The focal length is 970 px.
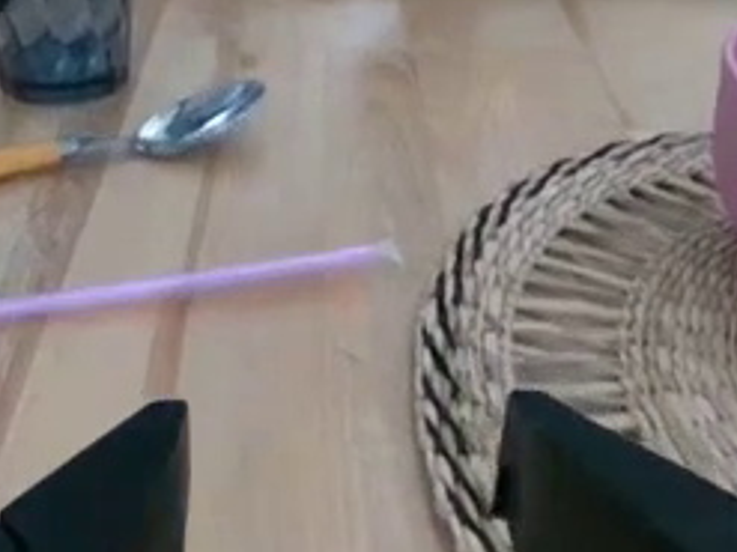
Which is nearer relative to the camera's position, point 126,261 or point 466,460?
point 466,460

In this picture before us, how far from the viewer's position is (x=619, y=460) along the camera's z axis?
0.294 feet

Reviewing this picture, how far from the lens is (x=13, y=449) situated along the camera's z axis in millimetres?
273

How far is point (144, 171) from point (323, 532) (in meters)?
0.202

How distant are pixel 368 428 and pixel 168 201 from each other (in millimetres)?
145

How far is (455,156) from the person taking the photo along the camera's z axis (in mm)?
436

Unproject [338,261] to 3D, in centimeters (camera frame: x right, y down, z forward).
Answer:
(-1.2, -0.6, 36.0)

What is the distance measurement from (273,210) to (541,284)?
0.357 feet

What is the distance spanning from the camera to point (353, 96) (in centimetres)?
47.6

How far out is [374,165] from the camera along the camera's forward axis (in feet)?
1.389

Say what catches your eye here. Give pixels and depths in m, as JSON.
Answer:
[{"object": "orange-handled spoon", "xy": [31, 159], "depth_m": 0.393}]

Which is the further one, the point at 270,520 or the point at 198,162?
the point at 198,162

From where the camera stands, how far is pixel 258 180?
0.407 m

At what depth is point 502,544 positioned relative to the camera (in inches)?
10.20

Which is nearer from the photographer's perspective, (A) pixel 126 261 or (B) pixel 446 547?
(B) pixel 446 547

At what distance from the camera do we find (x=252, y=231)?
375 millimetres

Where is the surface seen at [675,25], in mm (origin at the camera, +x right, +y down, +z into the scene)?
(175, -145, 585)

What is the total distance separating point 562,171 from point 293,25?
0.201 m
